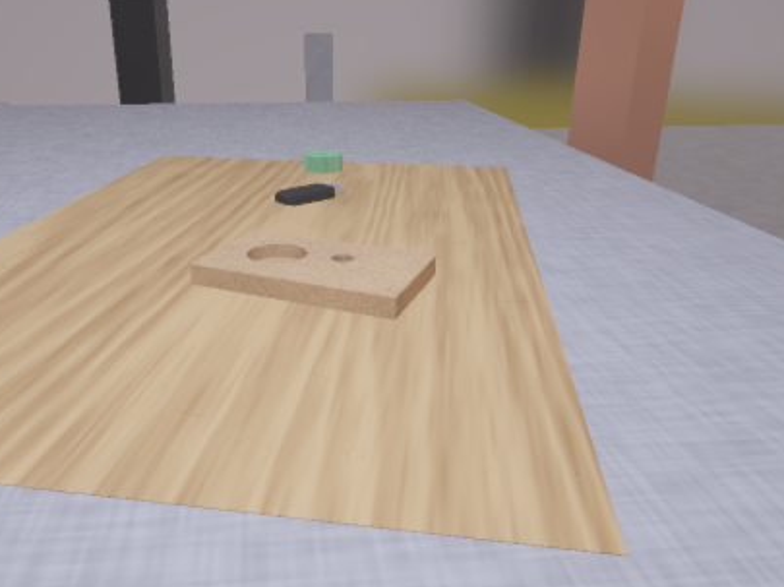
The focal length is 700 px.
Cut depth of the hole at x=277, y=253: 7 mm
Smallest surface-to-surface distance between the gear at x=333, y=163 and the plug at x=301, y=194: 56 mm
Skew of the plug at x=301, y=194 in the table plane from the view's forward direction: 45°
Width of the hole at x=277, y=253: 29 mm
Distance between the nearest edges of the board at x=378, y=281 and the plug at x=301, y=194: 84 mm
